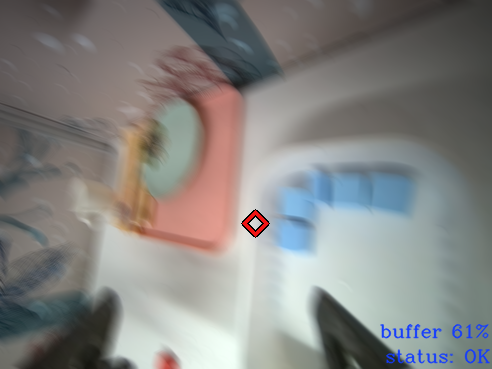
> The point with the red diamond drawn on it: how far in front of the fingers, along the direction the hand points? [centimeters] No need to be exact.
About 12 cm.
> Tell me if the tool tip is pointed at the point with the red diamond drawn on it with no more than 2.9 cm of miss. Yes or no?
no
